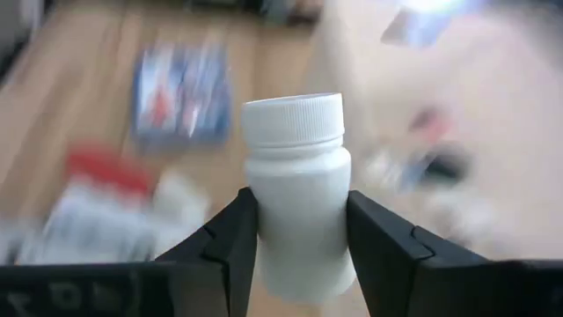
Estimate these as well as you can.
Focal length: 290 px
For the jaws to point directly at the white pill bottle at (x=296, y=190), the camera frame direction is up.
